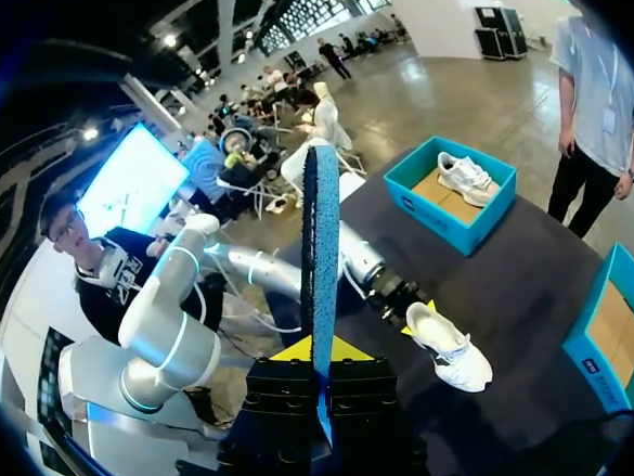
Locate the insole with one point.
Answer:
(321, 247)

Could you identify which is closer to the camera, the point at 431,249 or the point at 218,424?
the point at 431,249

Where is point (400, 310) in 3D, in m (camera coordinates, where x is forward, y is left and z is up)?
(0.541, -0.216, -0.186)

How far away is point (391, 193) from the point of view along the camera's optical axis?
795 millimetres

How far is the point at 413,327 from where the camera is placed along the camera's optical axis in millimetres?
483

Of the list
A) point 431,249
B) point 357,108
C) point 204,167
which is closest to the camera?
point 431,249

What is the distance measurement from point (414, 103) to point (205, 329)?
3720 millimetres

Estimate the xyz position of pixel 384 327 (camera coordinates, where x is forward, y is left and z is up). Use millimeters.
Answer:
(597, -192, -256)

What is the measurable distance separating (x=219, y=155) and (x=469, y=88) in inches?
153.31

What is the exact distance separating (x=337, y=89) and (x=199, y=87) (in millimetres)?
4177

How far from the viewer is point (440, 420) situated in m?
0.36

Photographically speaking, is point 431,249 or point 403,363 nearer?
point 403,363

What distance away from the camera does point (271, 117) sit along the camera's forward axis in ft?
14.79

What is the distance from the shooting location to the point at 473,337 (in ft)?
1.45

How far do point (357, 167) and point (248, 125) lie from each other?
1760mm

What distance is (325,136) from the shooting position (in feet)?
6.37

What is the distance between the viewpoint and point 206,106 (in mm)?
5451

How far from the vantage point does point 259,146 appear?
3.39 meters
